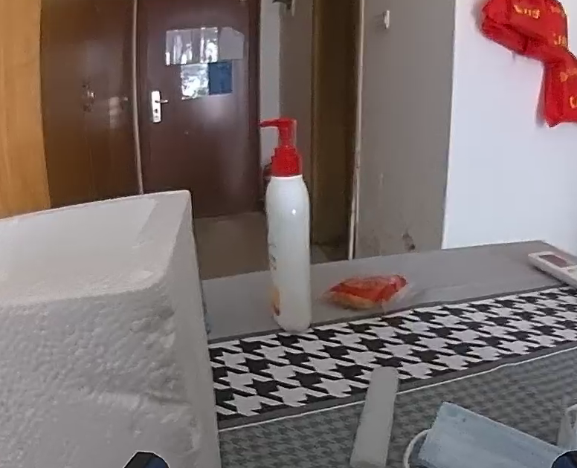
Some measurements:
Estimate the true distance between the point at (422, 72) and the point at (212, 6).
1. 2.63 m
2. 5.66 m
1.
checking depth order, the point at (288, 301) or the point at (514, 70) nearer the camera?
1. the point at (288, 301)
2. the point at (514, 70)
1.
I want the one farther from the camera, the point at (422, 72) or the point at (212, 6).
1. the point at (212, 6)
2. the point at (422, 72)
1.
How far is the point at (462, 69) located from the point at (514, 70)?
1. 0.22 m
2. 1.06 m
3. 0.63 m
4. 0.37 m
1.
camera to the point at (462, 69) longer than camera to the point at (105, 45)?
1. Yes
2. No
2.
